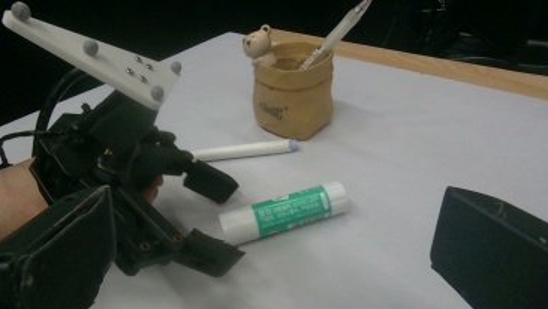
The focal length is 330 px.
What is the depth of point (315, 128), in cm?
33.0
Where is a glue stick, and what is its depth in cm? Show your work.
Location: (276, 215)
Edges: (223, 231), (345, 194)
Apparent size = sqrt((345 - 223)**2 + (231 - 194)**2) = 127 px
Physical size ~ 9.4 cm
Distance from the camera = focal length * physical size / apparent size = 330 * 9.4 / 127 = 24.4 cm
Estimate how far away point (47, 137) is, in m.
0.174
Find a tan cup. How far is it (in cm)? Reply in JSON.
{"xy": [294, 107], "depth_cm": 31.1}
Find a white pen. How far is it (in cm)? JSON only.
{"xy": [352, 17], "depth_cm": 28.1}
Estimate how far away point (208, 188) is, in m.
0.261
